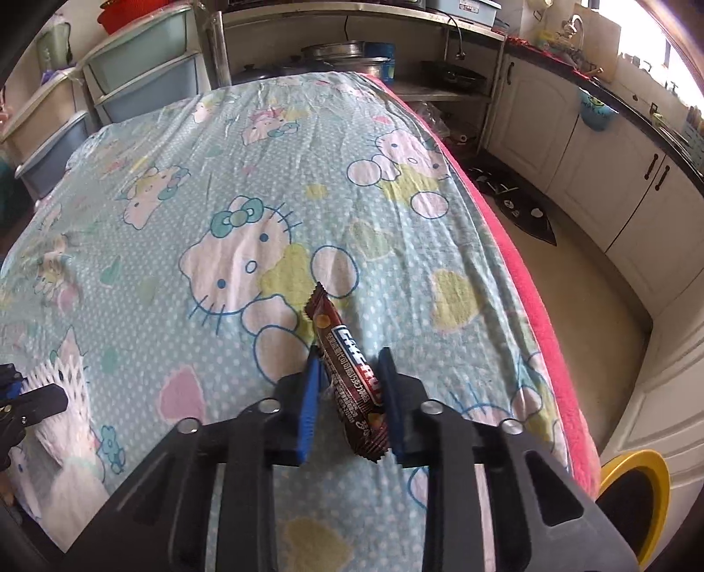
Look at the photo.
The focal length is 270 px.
In this picture, how far from the camera is the point at <164, 251> (cm)? No need to be exact. Answer: 17
At what distance from the camera does the point at <549, 336> appear (cm)? No need to be exact. Answer: 13
Tell me: the brown chocolate bar wrapper seen at <326, 321> or the point at <525, 256>, which is nearer the camera? Answer: brown chocolate bar wrapper seen at <326, 321>
How far off is the brown chocolate bar wrapper seen at <326, 321> from the point at <164, 251> (cm)? No need to be exact. Answer: 14
